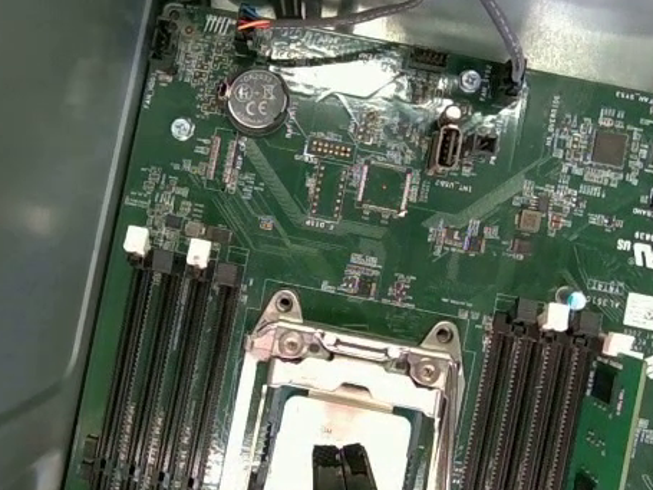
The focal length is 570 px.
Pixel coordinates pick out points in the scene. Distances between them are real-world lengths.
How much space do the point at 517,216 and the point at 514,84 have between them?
1.75 inches

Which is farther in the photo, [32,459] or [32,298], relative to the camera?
[32,459]

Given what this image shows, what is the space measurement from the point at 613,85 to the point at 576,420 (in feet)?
0.377

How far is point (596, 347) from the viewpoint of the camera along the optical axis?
190mm

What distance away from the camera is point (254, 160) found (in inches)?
7.68

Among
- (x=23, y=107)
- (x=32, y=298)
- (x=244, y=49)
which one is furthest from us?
(x=244, y=49)

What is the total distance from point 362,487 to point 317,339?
0.069 metres

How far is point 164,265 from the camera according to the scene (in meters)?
0.175

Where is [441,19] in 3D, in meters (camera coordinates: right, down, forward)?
(0.042, -0.083, 0.211)

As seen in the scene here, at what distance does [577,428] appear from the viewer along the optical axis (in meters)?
0.193

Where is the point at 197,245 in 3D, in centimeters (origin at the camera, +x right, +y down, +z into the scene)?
(-4.0, 0.0, 17.6)

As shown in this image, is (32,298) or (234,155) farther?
(234,155)

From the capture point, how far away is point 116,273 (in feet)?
0.631

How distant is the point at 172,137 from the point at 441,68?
0.311ft

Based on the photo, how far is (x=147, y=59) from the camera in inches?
7.66

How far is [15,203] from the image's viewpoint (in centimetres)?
13.0

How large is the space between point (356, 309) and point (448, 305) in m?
0.031

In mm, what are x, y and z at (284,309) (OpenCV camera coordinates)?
(-14, 22, 196)

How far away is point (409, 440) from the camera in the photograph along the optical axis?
19.1 cm

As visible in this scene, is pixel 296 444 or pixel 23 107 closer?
pixel 23 107

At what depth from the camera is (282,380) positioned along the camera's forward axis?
0.189 meters

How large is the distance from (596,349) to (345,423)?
86 mm

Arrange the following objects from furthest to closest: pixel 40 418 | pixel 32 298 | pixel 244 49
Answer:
1. pixel 244 49
2. pixel 40 418
3. pixel 32 298
